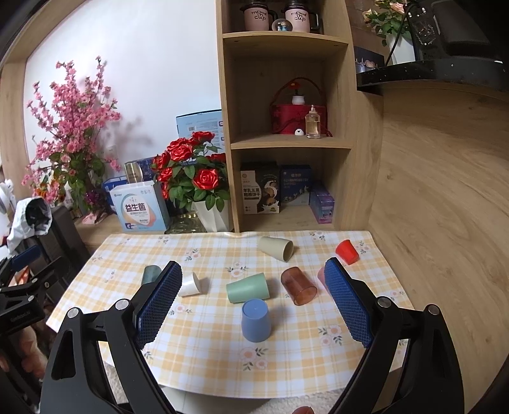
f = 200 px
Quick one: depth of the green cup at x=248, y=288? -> 0.467 meters
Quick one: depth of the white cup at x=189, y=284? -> 0.488 meters
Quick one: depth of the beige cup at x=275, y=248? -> 0.609 meters
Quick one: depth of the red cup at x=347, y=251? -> 0.570 meters
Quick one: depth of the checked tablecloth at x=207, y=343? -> 0.379 meters
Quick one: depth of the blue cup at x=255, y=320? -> 0.344 meters
